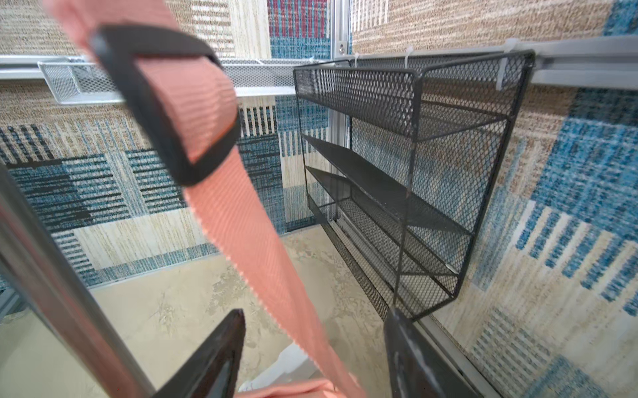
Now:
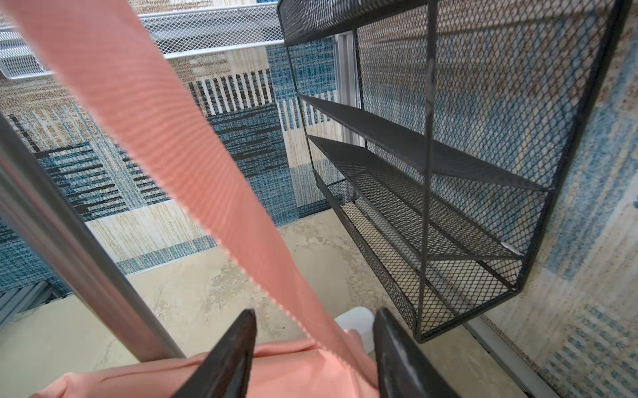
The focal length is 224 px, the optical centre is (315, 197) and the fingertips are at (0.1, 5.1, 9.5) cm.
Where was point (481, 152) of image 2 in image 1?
[436, 200]
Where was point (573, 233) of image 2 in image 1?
[487, 260]
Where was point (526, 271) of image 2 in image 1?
[459, 284]
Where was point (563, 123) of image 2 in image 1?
[481, 192]
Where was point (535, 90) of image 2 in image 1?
[467, 167]
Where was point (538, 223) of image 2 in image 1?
[466, 253]
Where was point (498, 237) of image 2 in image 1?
[444, 261]
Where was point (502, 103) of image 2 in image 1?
[449, 170]
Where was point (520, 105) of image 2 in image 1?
[459, 174]
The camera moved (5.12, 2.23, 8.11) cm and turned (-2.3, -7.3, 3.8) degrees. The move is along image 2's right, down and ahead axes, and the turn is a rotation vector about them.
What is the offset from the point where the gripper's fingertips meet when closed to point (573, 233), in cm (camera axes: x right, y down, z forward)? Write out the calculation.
Match in image 1: (487, 260)
Lens distortion: small
With the camera's turn undone = (487, 260) rotated by (2.3, 7.3, -3.8) degrees = (540, 244)
Parallax in x = 540 - 573 = -33 px
Pixels from centre = 540 - 315 = 225 px
Depth = (focal length × move right - pixels from centre × move ahead) / parallax = (224 × 5.12 - 225 × 8.11) / (-33) = (1146.88 - 1824.75) / (-33) = -677.87 / (-33) = 20.5 cm
Right of the camera ≈ 23.6 cm
Down from the camera ≈ 3.1 cm
From the fingertips = (right, down, depth) - fingertips = (23.6, 3.1, 20.5) - (0.1, 5.1, 9.5) = (23.5, -2.0, 11.0) cm
Between the fingers? no
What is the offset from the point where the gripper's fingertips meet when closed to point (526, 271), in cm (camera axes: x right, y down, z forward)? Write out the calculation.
Match in image 1: (459, 284)
Lens distortion: small, but non-square pixels can throw off triangulation
Estimated depth ≈ 21.0 cm
Right of the camera ≈ 19.9 cm
Down from the camera ≈ 6.5 cm
From the fingertips = (right, down, depth) - fingertips = (19.9, 6.5, 21.0) - (0.1, 5.1, 9.5) = (19.8, 1.4, 11.5) cm
Between the fingers? no
